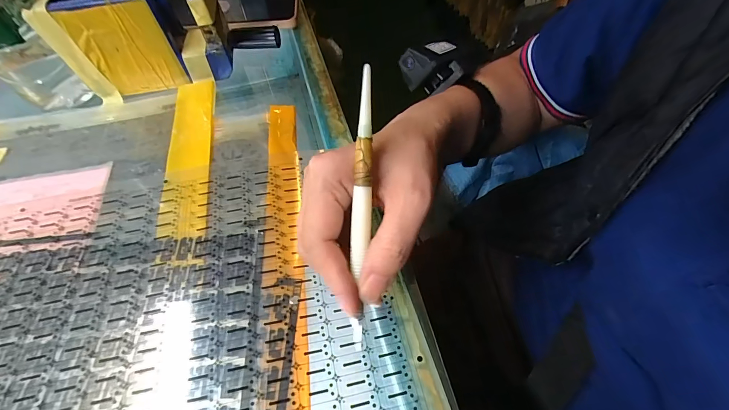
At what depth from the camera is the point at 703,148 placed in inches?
6.95

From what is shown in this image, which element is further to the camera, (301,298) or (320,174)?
(301,298)

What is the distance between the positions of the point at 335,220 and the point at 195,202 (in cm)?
12.1

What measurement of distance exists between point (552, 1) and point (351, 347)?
3.762 ft

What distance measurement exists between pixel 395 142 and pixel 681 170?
0.504ft

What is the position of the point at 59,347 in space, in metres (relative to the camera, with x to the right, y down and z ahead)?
(-0.170, 0.079, 0.186)

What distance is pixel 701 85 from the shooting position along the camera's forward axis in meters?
0.18

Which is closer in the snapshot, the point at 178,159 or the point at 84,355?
the point at 84,355

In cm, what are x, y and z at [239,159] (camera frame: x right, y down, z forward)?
(-9.8, -3.5, 26.4)

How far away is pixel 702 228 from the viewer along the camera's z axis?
0.18m

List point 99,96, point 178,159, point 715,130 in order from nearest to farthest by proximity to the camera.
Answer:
point 715,130 < point 178,159 < point 99,96

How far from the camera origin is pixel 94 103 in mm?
318

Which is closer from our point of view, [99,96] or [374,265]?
[374,265]

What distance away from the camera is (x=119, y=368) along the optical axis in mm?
179

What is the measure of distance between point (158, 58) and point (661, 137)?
14.89 inches

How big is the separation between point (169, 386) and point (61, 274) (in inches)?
4.31

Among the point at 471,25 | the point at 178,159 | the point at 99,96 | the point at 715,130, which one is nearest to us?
the point at 715,130

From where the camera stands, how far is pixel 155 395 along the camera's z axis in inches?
6.78

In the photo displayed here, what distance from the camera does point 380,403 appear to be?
176 mm

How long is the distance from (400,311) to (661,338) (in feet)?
0.49

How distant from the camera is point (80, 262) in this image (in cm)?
21.5

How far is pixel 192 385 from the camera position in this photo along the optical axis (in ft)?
0.57

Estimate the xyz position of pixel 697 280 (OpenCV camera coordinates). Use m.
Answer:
(0.176, 0.040, 0.181)
